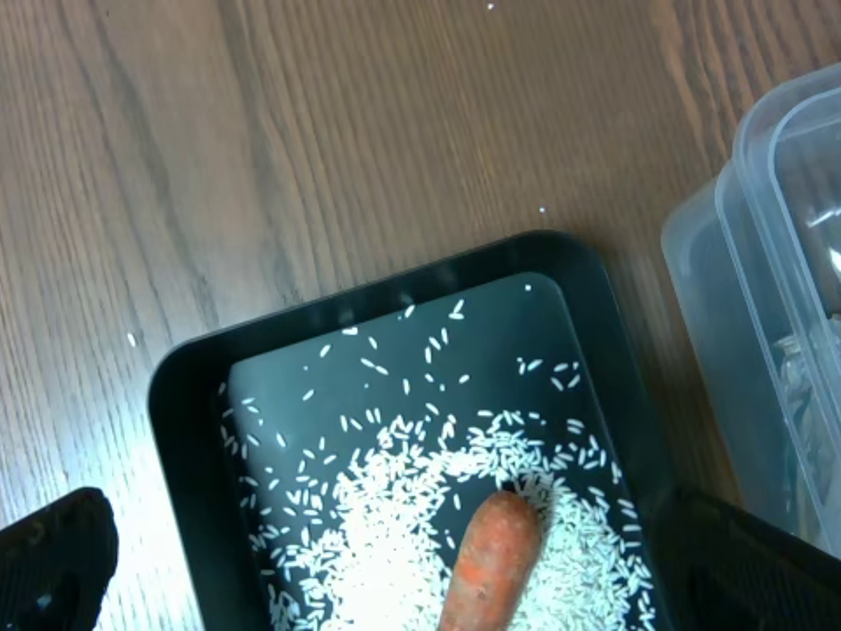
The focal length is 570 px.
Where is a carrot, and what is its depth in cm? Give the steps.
Location: (493, 558)
Edge pixels: (459, 555), (527, 578)
Span in the image = sqrt((527 - 459)**2 + (578 - 555)**2) = 72 px
Physical span ~ 2.8 cm
Distance = focal length * physical span / span in the image = 570 * 2.8 / 72 = 22.2 cm
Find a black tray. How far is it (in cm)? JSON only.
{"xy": [188, 404], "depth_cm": 25.0}
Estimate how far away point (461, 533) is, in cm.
24.7
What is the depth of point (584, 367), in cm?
24.4
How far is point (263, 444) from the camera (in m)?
0.261
